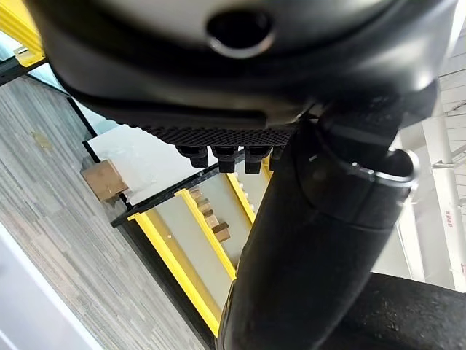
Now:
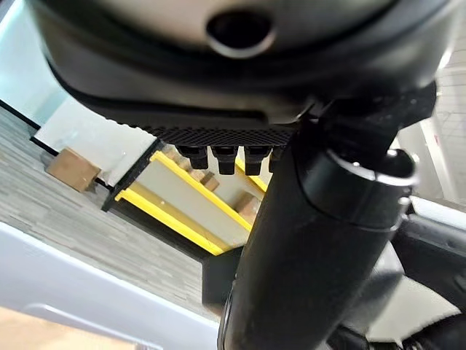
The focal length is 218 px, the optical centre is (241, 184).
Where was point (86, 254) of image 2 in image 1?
[72, 264]
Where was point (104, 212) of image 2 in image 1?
[112, 227]
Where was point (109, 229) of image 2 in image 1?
[107, 245]
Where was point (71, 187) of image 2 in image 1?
[95, 194]
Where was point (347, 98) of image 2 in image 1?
on the gripper
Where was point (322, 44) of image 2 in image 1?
on the gripper
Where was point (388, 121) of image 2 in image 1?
on the gripper
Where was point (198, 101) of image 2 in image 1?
on the gripper
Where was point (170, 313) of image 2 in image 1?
out of view
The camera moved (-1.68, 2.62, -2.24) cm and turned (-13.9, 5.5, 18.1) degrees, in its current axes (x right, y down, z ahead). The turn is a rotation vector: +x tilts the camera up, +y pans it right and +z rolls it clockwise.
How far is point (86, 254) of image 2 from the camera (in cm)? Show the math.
Same point in image 1: (72, 264)
Lens distortion: small
Without the rotation = (72, 264) rotated by (13.9, -5.5, -18.1) degrees = (79, 262)
Parallax in y = 262 - 254 = 8 px, too small to triangulate
Depth by eye: about 100.7 cm
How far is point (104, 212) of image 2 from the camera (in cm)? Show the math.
Same point in image 1: (112, 227)
Lens distortion: small
Without the rotation = (112, 227) rotated by (13.9, -5.5, -18.1) degrees = (101, 217)
Parallax in y = 217 - 212 = 5 px, too small to triangulate
Depth by eye: about 144.4 cm
